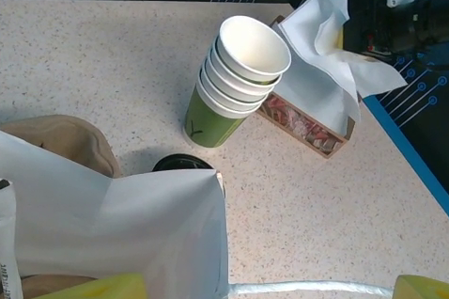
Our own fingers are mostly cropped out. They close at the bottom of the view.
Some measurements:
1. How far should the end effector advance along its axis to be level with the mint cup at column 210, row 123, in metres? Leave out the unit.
0.363
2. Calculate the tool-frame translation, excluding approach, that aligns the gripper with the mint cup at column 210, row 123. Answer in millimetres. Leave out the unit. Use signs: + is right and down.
-75, 98
